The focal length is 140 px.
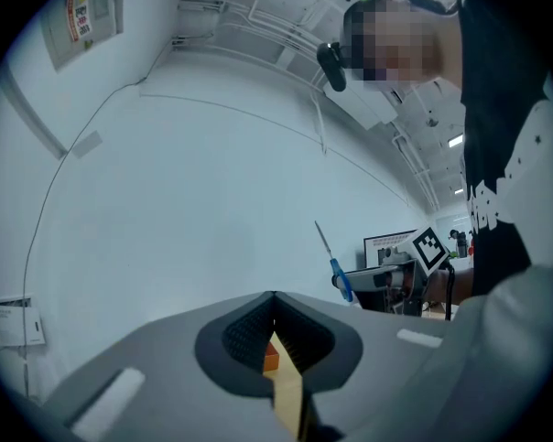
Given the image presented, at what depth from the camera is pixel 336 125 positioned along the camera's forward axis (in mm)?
1515

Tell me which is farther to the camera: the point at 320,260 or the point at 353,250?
the point at 353,250

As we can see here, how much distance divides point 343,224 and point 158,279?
1.216 meters

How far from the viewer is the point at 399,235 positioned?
0.726m

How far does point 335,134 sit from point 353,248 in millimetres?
1316

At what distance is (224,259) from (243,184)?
0.417 metres

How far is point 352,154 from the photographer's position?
57.30 inches

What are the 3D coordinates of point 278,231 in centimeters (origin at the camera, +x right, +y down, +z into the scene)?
(1.3, 6.2, 77.1)

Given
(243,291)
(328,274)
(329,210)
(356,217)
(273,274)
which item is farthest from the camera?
(356,217)

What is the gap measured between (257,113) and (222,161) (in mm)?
610

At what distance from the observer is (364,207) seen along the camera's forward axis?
1257 mm

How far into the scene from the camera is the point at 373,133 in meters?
2.255

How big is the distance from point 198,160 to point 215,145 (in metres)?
0.158

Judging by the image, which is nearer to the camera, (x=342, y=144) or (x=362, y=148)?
(x=342, y=144)

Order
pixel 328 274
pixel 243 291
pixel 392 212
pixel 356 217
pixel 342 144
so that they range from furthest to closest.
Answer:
pixel 392 212
pixel 342 144
pixel 356 217
pixel 328 274
pixel 243 291

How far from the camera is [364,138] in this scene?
6.204 ft

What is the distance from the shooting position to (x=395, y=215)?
5.438ft

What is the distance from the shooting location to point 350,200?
3.801 feet

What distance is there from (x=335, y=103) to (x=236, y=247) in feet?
8.115

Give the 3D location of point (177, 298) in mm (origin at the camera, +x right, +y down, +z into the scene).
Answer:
(-435, 343, 477)

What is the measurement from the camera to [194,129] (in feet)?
2.291

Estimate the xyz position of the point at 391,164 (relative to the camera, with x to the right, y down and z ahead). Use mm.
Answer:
(2350, -1167, 2254)

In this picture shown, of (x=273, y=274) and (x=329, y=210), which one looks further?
(x=329, y=210)
